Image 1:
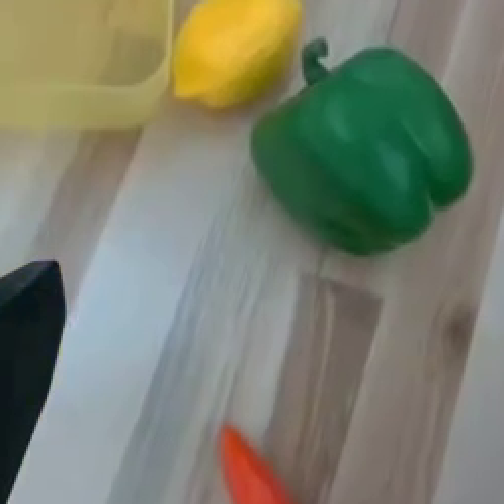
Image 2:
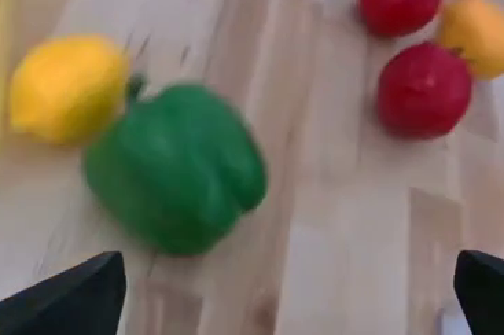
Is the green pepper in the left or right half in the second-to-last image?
right

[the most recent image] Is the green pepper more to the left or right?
left

